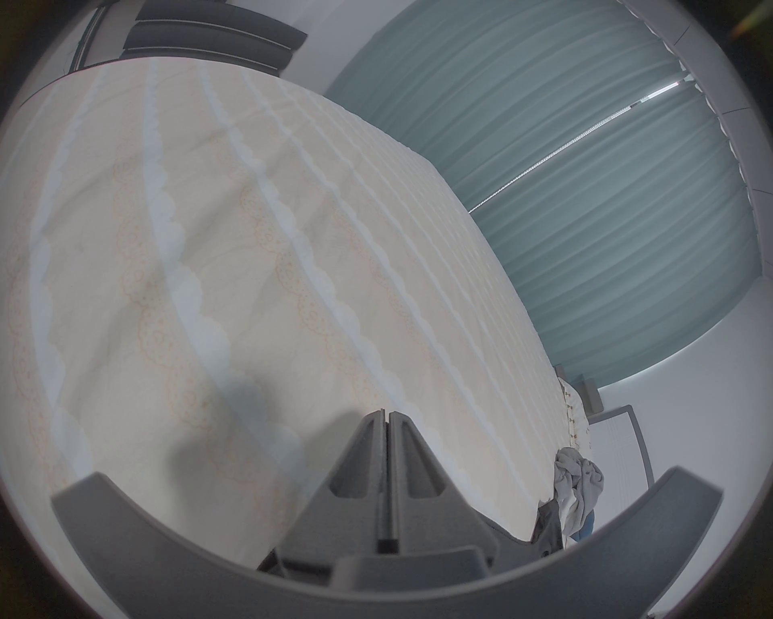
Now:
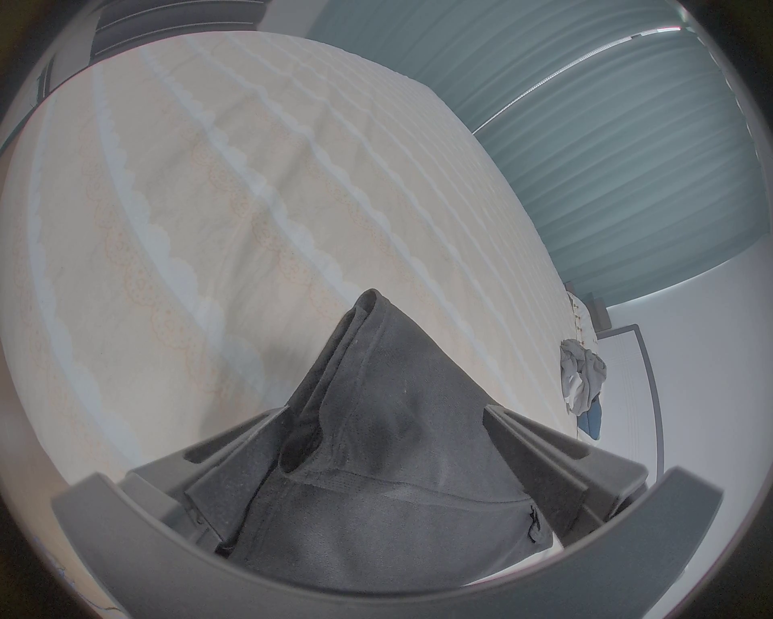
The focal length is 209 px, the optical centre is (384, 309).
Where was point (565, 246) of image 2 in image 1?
[557, 327]
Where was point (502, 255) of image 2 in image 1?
[500, 388]
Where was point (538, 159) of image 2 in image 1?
[534, 240]
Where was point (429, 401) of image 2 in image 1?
out of view
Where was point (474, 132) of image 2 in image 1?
[471, 210]
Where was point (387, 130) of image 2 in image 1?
[357, 217]
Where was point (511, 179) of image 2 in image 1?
[506, 260]
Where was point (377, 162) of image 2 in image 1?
[311, 289]
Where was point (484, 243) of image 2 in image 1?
[480, 385]
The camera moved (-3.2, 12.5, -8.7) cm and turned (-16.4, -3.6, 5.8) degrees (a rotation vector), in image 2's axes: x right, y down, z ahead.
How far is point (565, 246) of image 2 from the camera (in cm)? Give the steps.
In image 1: (557, 327)
Lens distortion: too large to triangulate
Depth ~ 107.3 cm
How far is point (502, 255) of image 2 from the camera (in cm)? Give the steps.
In image 1: (500, 388)
Lens distortion: too large to triangulate
Depth ~ 37.1 cm
